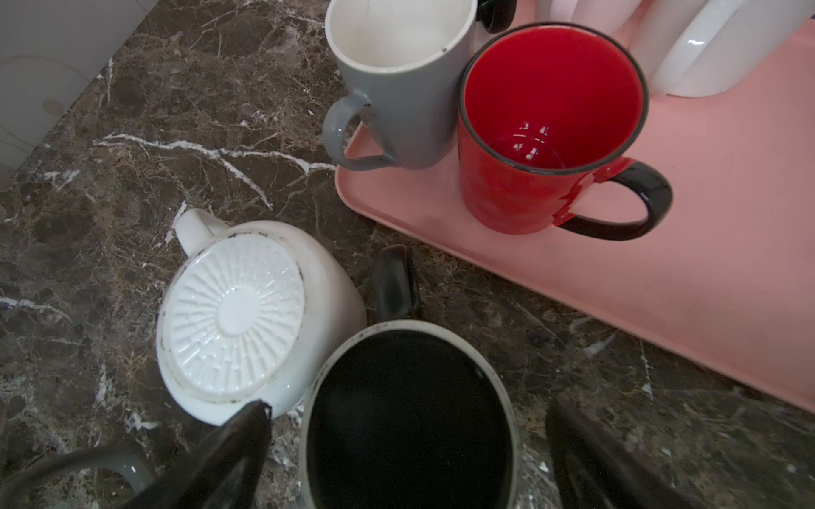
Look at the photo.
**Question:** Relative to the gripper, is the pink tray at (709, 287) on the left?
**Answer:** no

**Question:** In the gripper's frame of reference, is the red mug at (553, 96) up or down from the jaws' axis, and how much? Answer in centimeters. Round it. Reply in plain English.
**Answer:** For the arm to point straight at the red mug at (553, 96), its up/down shift in gripper coordinates is 9 cm up.

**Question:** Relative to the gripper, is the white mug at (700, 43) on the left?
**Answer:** no

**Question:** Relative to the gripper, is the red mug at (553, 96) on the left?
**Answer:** no

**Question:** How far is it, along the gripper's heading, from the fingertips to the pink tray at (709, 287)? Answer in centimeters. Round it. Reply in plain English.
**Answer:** Along the gripper's pointing direction, the pink tray at (709, 287) lies ahead of the fingertips by 9 cm.

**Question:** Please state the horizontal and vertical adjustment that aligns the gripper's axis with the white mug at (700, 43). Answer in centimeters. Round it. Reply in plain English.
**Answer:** The sideways and vertical offset from the gripper's axis to the white mug at (700, 43) is 17 cm right and 12 cm up.

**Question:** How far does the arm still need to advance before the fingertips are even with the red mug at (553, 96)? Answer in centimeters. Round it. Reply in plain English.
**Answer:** Moving straight along its axis, the tool tip reaches the level of the red mug at (553, 96) after 14 cm.

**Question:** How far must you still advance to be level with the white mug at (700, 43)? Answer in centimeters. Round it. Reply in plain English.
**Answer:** Counting only the direction the gripper points, the white mug at (700, 43) is ahead of the jaw tips by 14 cm.

